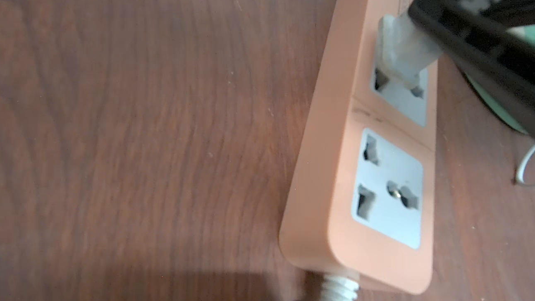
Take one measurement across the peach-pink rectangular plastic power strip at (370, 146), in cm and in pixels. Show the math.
Physical span ~ 5.5 cm
Edge pixels: (301, 145), (435, 148)
Span in pixels = sqrt((435 - 301)**2 + (148 - 145)**2) = 134 px
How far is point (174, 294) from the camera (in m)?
0.082
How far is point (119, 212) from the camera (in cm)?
8.1
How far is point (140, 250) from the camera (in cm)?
8.1
